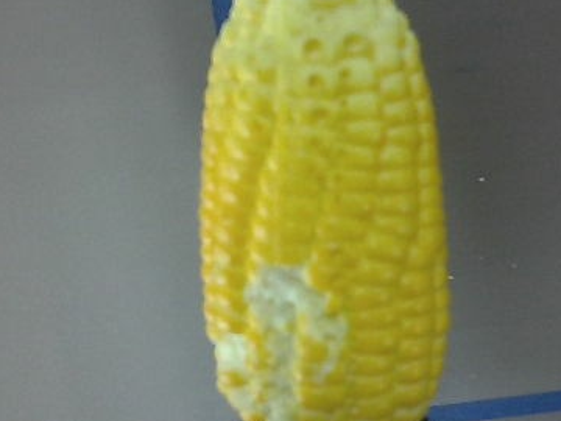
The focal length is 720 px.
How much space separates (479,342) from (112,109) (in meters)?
0.194

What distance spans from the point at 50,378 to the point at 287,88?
0.909 ft

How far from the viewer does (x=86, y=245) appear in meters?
0.330

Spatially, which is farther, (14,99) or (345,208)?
(14,99)

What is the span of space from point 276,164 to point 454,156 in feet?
0.702

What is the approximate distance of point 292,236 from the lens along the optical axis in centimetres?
11.6

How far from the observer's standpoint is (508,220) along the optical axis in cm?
31.8

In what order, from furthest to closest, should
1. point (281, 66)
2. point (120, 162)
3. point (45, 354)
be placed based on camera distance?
point (45, 354) → point (120, 162) → point (281, 66)

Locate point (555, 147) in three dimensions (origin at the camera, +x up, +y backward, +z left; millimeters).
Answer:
(27, -310, -118)

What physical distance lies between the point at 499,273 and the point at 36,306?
0.694ft

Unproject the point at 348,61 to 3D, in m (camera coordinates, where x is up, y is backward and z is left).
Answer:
(0.023, -0.110, -0.010)

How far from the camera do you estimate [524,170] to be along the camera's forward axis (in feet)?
1.026

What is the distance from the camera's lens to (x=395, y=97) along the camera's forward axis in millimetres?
111

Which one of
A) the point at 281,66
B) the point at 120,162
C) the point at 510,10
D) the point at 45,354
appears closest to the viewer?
the point at 281,66

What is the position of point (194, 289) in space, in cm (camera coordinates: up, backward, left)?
(-3.6, -33.2, 4.0)

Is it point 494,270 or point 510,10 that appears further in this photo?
point 494,270

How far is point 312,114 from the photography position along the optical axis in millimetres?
111

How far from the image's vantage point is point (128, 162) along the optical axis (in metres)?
0.320

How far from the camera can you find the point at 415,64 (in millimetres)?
113

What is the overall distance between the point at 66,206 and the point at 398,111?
24.4cm

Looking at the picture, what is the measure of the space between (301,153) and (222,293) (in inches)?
1.15

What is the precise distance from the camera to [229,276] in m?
0.123
